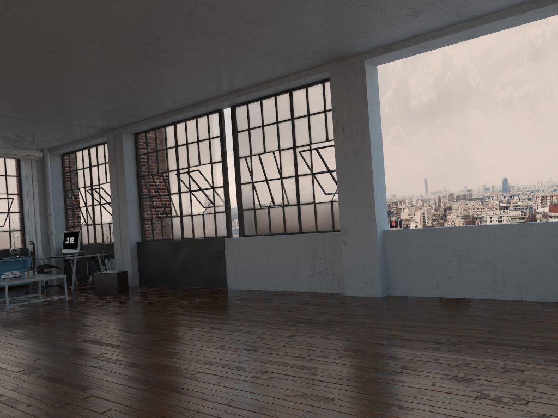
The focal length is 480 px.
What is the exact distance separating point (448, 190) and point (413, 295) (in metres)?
27.6

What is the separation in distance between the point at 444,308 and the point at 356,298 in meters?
1.35

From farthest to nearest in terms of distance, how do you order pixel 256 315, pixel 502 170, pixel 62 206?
pixel 502 170 → pixel 62 206 → pixel 256 315

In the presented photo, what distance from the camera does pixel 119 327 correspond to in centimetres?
557

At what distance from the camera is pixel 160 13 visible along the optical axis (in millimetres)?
4839

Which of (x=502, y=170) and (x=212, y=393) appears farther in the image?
(x=502, y=170)

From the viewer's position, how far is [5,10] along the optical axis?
454 centimetres

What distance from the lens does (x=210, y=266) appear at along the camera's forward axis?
28.5 feet

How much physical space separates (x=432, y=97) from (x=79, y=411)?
33362mm

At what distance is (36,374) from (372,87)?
5.20 m

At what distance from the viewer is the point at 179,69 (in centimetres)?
656

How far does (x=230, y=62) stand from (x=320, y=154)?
1.80 metres

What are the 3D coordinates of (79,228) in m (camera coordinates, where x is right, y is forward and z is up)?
(-4.83, 11.67, -0.14)

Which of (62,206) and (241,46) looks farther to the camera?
(62,206)

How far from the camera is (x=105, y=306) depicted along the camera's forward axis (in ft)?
24.2

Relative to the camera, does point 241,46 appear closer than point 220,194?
Yes

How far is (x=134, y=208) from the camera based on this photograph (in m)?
10.0

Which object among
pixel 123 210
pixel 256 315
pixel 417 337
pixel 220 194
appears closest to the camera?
pixel 417 337

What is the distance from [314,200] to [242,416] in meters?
4.94

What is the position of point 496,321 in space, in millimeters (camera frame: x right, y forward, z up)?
(2074, 4613, -946)

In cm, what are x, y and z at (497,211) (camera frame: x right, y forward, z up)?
(1316, 2913, 66)

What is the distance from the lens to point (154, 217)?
34.1ft

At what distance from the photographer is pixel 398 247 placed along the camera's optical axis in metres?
6.43
